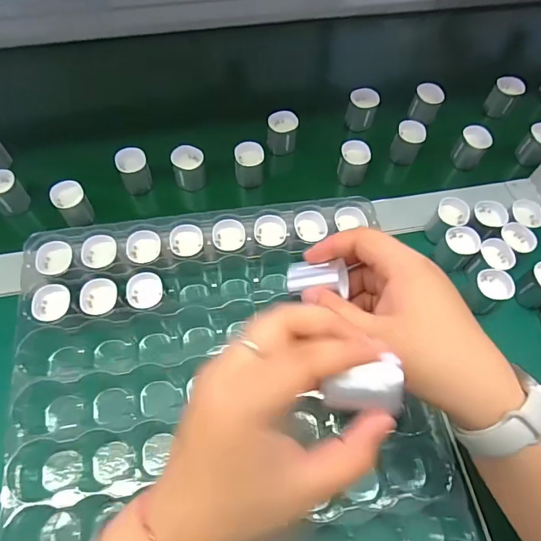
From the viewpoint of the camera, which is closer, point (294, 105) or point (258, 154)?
point (258, 154)

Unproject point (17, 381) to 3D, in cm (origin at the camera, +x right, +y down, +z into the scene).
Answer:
(-18.1, 8.0, 31.2)

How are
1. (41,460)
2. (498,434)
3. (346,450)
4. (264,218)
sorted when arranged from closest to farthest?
(346,450) → (498,434) → (41,460) → (264,218)

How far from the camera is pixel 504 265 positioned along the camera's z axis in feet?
1.255

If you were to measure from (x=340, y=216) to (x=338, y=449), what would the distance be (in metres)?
0.231

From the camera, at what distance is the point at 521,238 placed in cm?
39.4

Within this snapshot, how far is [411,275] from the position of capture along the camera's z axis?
10.24 inches

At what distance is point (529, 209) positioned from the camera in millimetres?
407

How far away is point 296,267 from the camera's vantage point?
303 mm

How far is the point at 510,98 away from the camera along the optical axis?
49.1cm

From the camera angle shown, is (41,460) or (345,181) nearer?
(41,460)

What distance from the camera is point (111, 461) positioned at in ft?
1.065

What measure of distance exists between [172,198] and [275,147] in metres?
0.681

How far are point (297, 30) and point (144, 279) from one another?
0.786 metres

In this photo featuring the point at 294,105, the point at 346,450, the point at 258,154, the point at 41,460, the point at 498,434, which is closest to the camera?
the point at 346,450

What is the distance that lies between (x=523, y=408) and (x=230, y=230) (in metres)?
0.252

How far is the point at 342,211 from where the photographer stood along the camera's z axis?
388 mm

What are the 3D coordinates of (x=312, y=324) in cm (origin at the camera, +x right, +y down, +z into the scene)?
(2.1, 2.6, 21.2)

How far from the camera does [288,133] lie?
452 millimetres

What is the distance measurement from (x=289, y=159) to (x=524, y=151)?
0.668 meters

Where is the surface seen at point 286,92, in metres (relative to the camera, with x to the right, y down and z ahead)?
(0.037, -0.412, 1.008)

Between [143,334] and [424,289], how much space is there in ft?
0.745

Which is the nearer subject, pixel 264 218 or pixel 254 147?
pixel 264 218
